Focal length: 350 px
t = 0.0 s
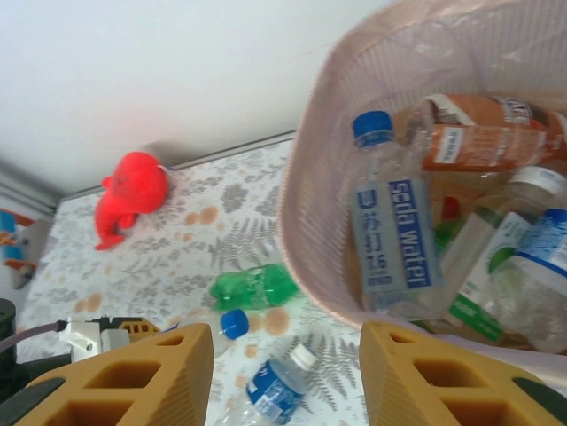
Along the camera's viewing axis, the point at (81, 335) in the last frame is 32.9 centimeters out.
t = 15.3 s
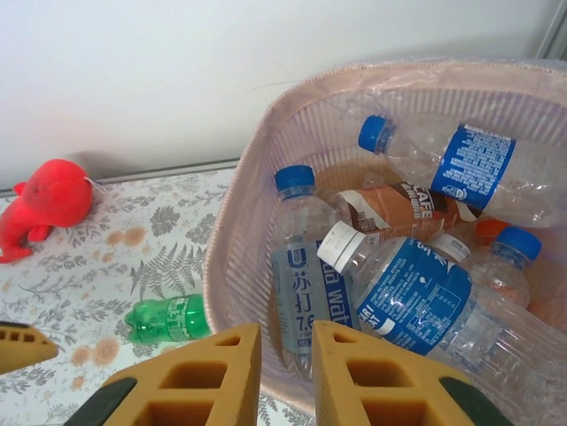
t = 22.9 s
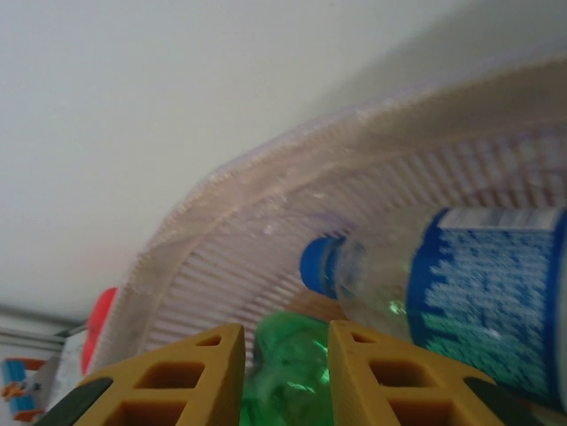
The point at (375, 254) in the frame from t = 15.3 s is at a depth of 21.9 centimeters.
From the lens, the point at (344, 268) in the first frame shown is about 28.6 centimeters away.
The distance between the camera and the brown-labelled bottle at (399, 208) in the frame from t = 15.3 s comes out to 27.4 centimeters.
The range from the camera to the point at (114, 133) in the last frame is 41.3 centimeters.
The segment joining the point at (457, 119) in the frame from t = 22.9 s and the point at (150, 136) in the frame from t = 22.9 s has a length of 38.7 centimeters.
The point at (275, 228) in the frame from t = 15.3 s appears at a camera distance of 27.3 centimeters.
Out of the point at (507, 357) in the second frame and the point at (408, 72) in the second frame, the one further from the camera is the point at (408, 72) in the second frame.
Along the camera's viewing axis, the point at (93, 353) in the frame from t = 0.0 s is 32.8 centimeters out.
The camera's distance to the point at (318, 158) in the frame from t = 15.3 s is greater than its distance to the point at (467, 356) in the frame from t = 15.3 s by 14.8 centimeters.
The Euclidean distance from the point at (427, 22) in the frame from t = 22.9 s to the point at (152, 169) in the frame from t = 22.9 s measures 36.4 centimeters.
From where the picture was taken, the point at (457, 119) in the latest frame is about 10.5 centimeters away.
